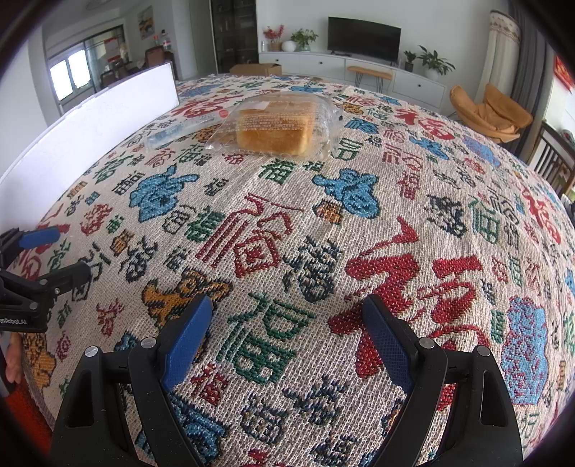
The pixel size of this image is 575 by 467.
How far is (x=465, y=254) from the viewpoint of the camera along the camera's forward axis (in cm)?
13.3

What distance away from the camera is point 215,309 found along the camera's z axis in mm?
114

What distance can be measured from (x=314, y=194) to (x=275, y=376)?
13.0 centimetres

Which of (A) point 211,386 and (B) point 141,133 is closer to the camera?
(A) point 211,386

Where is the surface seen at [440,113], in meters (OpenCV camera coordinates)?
(1.766, -1.408, 1.758)

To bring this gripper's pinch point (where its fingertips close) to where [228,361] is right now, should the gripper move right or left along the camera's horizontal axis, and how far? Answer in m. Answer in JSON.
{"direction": "left", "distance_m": 0.030}

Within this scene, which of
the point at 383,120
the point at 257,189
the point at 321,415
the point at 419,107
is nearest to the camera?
the point at 321,415

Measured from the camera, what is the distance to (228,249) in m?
0.141

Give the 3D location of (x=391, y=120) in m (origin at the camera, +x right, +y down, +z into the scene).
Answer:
(0.169, -0.185, 0.285)

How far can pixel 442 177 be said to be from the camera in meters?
0.194

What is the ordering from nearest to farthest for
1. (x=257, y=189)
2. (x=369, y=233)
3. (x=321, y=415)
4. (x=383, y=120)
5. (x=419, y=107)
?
(x=321, y=415), (x=369, y=233), (x=257, y=189), (x=383, y=120), (x=419, y=107)

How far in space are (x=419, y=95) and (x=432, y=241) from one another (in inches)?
105.37

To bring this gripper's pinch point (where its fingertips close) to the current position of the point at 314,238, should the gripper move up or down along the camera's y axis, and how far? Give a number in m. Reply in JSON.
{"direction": "up", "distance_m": 0.036}

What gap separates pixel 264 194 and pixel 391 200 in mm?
105

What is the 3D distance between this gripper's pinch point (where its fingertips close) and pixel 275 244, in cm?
3.6

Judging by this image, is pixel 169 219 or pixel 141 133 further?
pixel 141 133

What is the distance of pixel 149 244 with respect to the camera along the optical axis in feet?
0.476

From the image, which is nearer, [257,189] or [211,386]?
[211,386]

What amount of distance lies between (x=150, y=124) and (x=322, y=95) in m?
0.320

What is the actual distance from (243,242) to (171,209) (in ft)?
0.246

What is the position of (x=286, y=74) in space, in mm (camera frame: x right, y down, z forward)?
(30, -2113, 2301)

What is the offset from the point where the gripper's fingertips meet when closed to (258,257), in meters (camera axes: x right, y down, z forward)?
(-0.017, -0.024, 0.007)

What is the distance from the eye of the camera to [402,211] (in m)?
0.161

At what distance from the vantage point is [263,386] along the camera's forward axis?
90 mm

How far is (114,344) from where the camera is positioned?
0.096m

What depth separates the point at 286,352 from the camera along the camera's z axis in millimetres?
101
